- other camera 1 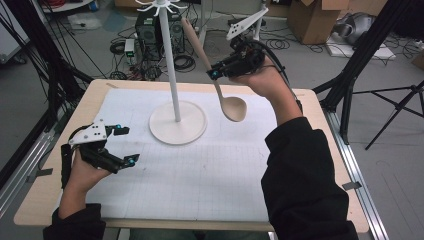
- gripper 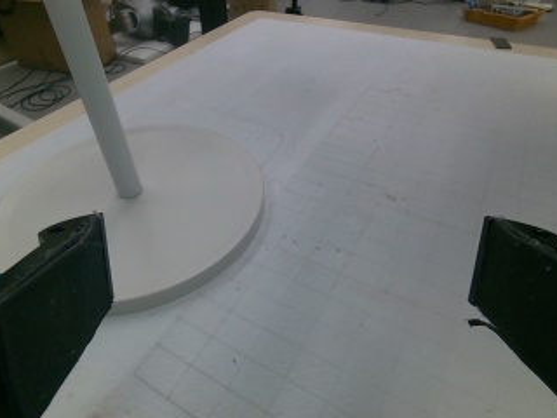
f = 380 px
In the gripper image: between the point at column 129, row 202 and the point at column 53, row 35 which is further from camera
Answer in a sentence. The farther one is the point at column 53, row 35.
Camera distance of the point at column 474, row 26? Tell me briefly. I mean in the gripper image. Roughly 270.9 centimetres.
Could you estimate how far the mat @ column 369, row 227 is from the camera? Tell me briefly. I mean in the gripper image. 28.4 centimetres.
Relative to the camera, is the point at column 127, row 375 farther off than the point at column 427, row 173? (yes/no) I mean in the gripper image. No
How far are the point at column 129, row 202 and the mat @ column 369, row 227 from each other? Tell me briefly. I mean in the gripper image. 18.3 centimetres or so.
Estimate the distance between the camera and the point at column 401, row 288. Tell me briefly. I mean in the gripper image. About 24.4 centimetres.
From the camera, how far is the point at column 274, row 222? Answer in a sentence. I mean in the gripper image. I'd estimate 28.7 centimetres.
